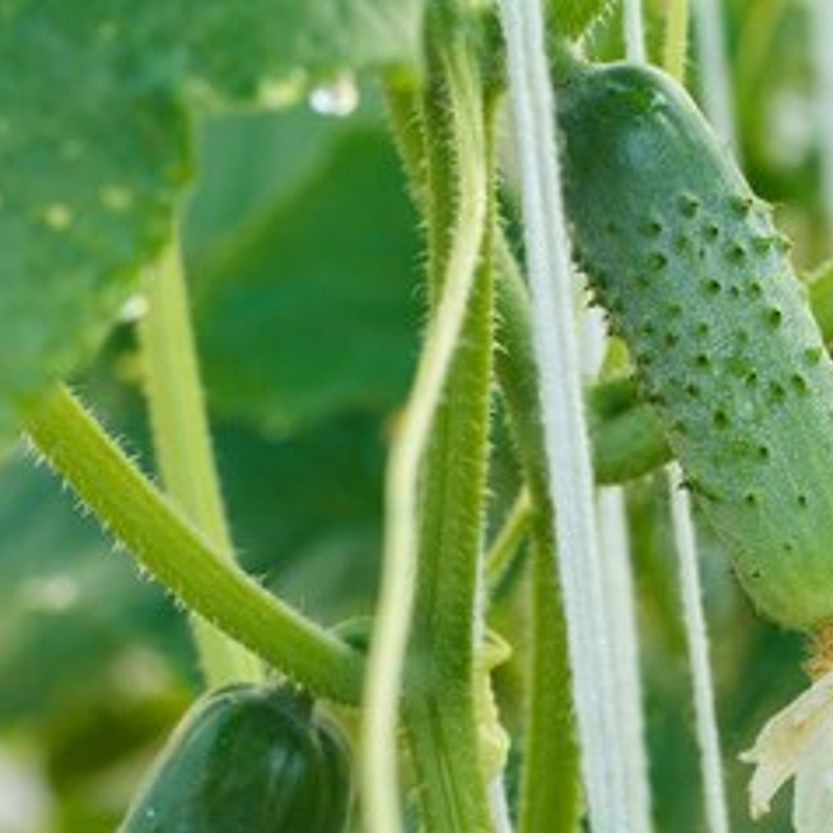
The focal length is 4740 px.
Question: Compare the vine stem located at (x=187, y=442) with the ripe cucumber on vine located at (x=747, y=421): which one is closer to the camera?
Answer: The ripe cucumber on vine.

Question: From this photo, how wide is the cucumber stem located at (x=183, y=551)?
Answer: 0.9 cm.

Question: Give me the width of the vine stem located at (x=187, y=442), please.
Answer: 1.0 cm.

Question: What's the spatial distance between the vine stem located at (x=187, y=442) and the cucumber stem located at (x=183, y=551)?
Answer: 10.8 cm.

